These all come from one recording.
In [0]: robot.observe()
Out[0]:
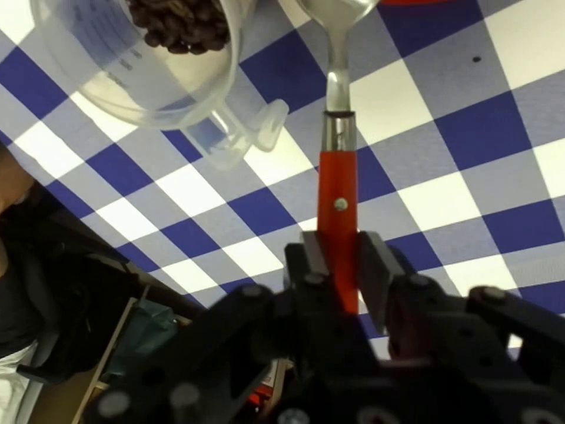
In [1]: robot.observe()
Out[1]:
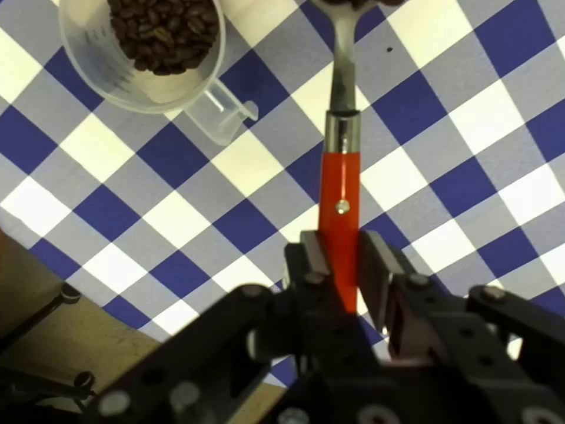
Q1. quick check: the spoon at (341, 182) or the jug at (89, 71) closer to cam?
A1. The spoon

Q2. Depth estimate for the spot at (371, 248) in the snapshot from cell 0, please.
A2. Approx. 157 mm

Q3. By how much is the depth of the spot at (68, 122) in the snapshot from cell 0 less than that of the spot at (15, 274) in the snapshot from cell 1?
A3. 834 mm

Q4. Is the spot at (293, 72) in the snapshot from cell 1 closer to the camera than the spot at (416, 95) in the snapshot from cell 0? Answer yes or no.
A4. No

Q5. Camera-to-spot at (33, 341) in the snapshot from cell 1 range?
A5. Approx. 1242 mm

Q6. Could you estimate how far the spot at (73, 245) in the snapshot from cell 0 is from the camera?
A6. Approx. 1339 mm

